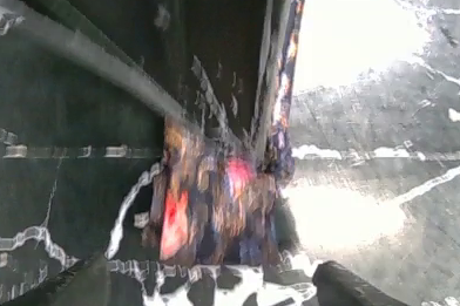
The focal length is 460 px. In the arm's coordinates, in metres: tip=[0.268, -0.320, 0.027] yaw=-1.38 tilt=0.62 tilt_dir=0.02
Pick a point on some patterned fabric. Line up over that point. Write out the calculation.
Patterned fabric: pixel (215, 196)
Where the gripper would land: (210, 254)
Offset right in the picture ~ -0.001 m
Offset up in the picture ~ 0.028 m
Picture right, in the arm's axes = (cos(yaw), sin(yaw)) = (cos(-1.38), sin(-1.38)) = (0.190, -0.982)
Picture up, in the arm's axes = (-sin(yaw), cos(yaw)) = (0.982, 0.190)
Move = offset right * picture right + offset up * picture up = -0.001 * (0.190, -0.982) + 0.028 * (0.982, 0.190) = (0.027, 0.006) m
Target = tip + move = (0.268, -0.320) + (0.027, 0.006) = (0.295, -0.314) m
Length of the move = sqrt(0.027**2 + 0.006**2) = 0.028 m
Lined up before the move (within 0.02 m)? 0.028 >= 0.02, so no
